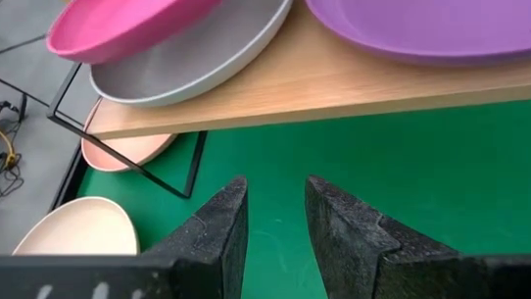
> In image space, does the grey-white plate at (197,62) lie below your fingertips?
no
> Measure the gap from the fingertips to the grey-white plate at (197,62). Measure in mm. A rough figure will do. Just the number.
179
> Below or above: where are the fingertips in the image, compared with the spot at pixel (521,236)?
above
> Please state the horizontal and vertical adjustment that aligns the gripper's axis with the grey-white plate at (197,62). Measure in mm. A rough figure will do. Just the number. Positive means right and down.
(-53, -25)
